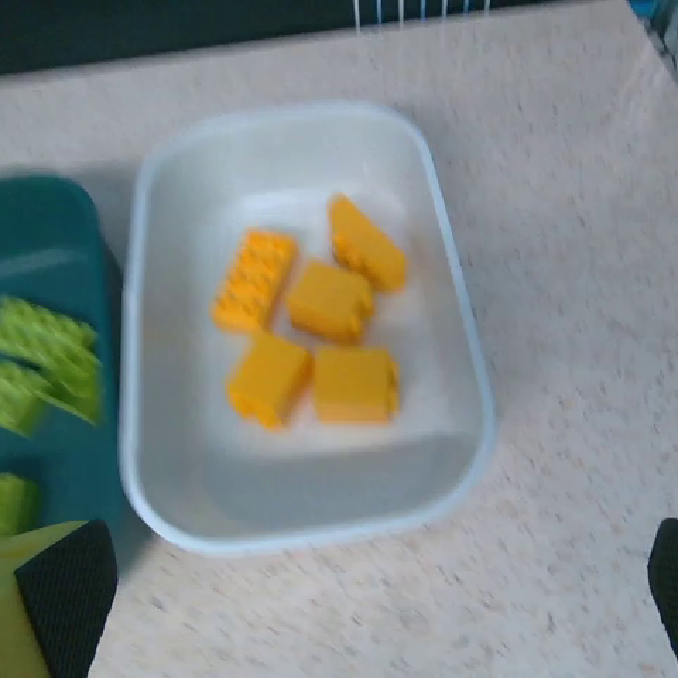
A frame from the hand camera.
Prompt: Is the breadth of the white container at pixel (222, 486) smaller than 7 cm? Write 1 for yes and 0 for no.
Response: 0

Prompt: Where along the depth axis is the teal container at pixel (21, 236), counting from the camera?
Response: about 33.6 cm

